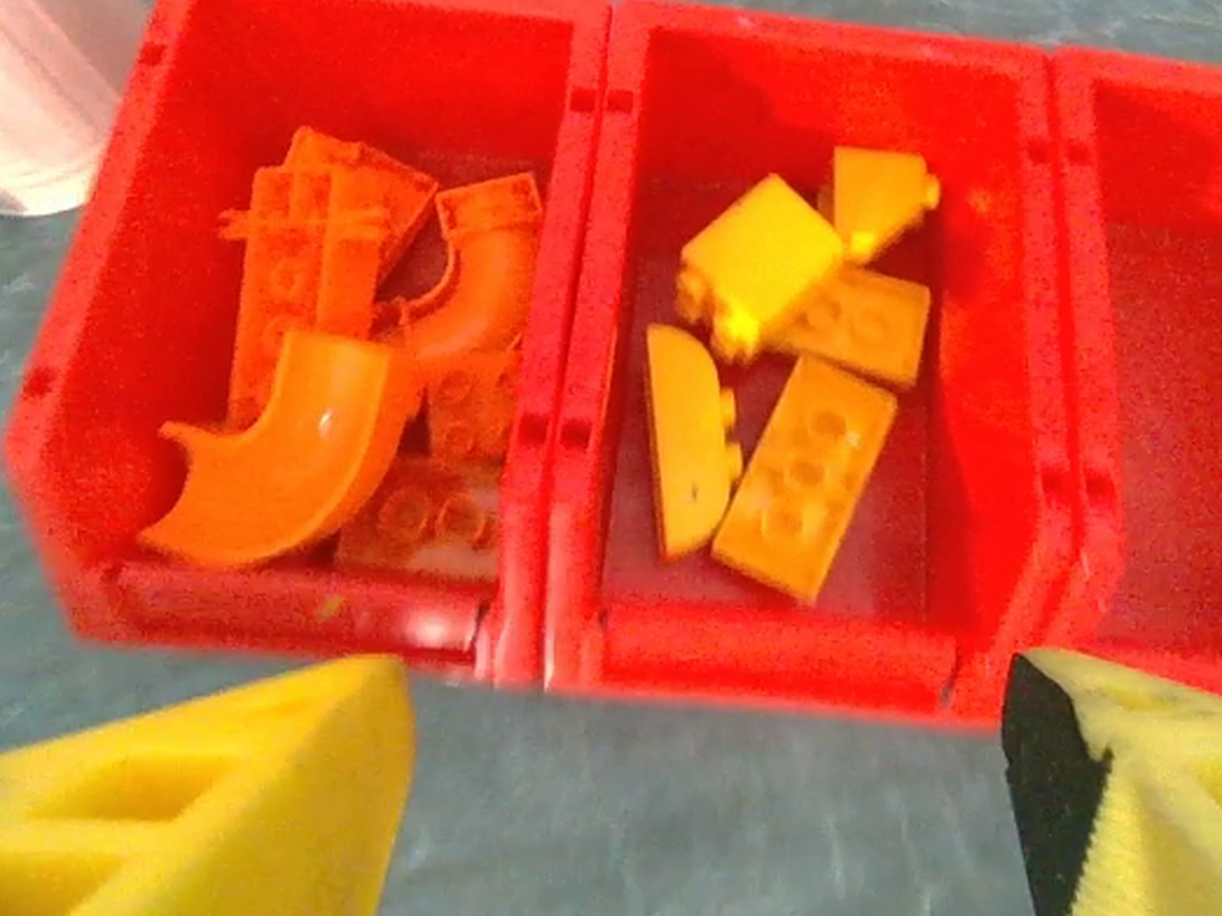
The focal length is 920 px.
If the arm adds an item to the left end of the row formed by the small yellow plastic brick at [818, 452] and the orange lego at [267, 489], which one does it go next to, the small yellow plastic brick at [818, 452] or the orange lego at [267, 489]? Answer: the orange lego
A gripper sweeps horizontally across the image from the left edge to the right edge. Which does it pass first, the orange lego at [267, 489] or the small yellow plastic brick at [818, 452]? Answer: the orange lego
